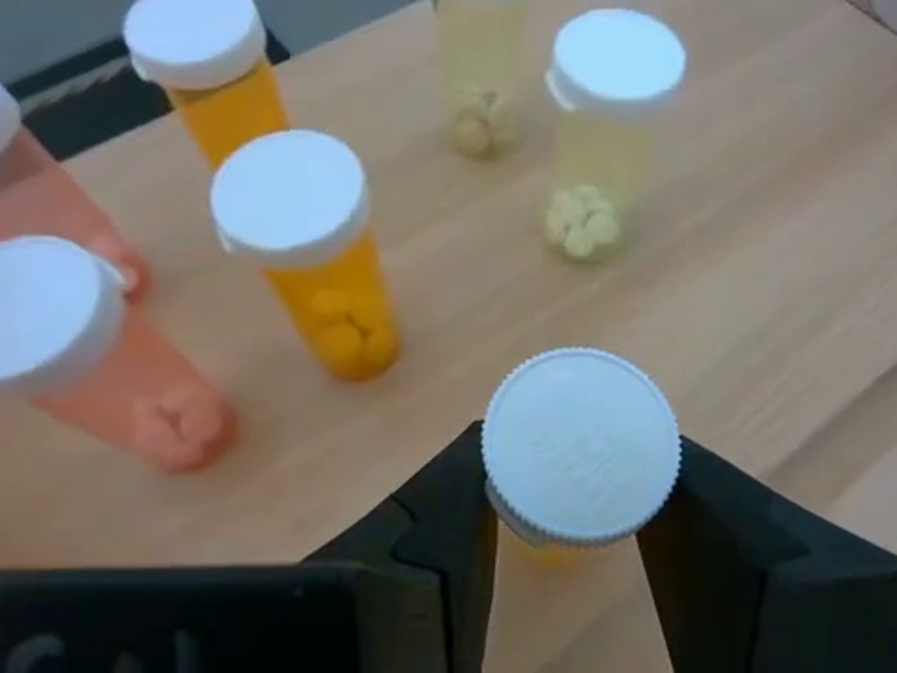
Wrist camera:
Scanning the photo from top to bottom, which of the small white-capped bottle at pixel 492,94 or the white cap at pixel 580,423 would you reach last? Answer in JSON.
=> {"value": "the white cap"}
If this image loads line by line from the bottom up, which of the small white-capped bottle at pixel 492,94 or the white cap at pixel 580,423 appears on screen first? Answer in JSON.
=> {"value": "the white cap"}
